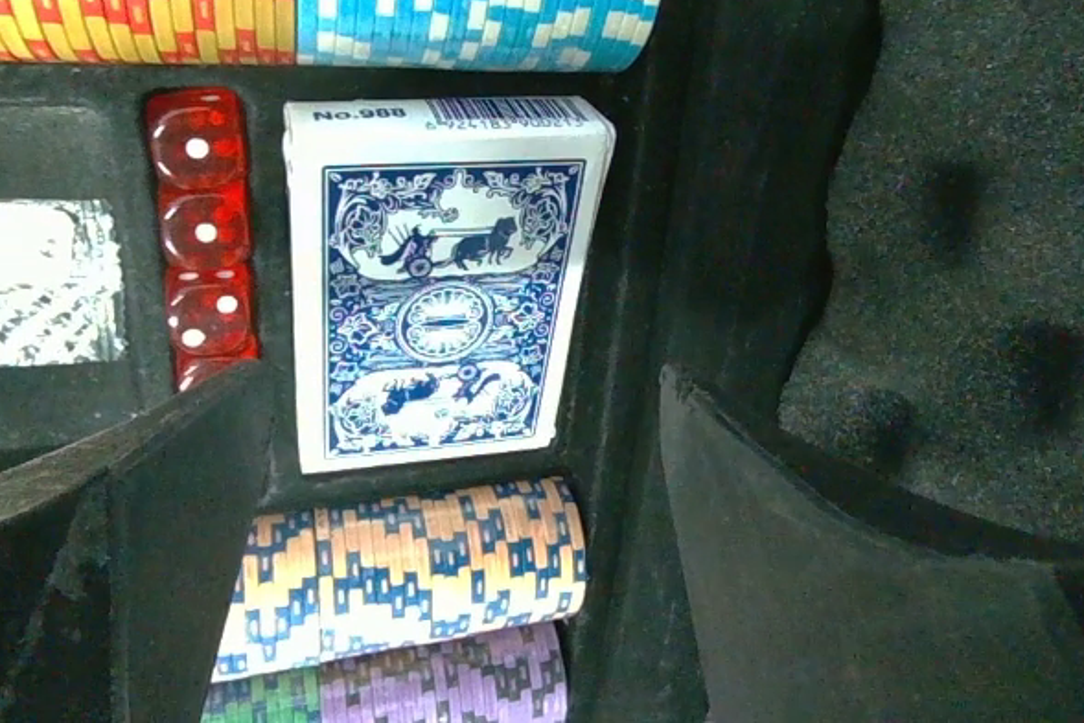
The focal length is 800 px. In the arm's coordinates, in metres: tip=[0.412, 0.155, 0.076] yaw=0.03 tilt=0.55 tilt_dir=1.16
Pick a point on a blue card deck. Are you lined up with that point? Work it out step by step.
Blue card deck: at (446, 282)
Where the gripper would land: (430, 307)
Gap right in the picture ≈ 0.004 m
Gap up in the picture ≈ 0.006 m
Picture right, in the arm's axes = (cos(yaw), sin(yaw)) = (cos(0.03), sin(0.03)) = (1.000, 0.030)
Picture up, in the arm's axes = (-sin(yaw), cos(yaw)) = (-0.030, 1.000)
Move = gap right × picture right + gap up × picture up = 0.004 × (1.000, 0.030) + 0.006 × (-0.030, 1.000) = (0.004, 0.006) m
New position = tip + move = (0.412, 0.155) + (0.004, 0.006) = (0.416, 0.161) m
Length of the move = √(0.004² + 0.006²) = 0.007 m
Lined up (within 0.02 m)? 0.007 < 0.02, so yes
